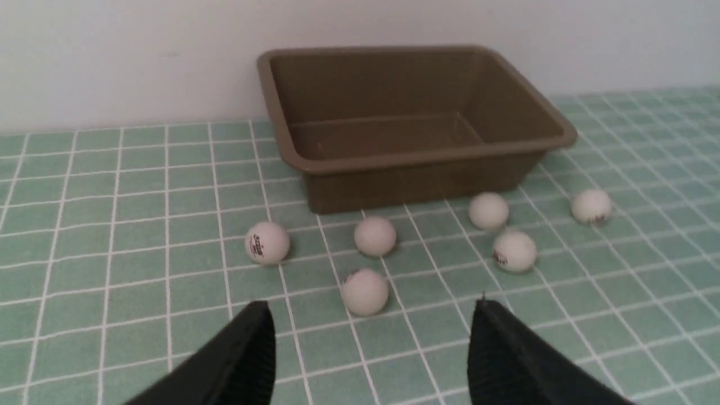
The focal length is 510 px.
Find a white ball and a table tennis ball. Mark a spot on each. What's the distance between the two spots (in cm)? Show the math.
White ball: at (266, 238), depth ≈ 44.0 cm
Table tennis ball: at (363, 291), depth ≈ 41.0 cm
Difference across the image ≈ 9.4 cm
Depth difference = 44.0 − 41.0 = 3.0 cm
Straight-line distance = √(difference across the image² + depth difference²) = √(9.4² + 3.0²) = 9.9 cm
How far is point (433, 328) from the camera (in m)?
0.431
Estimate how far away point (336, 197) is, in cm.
49.6
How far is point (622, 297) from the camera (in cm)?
47.7
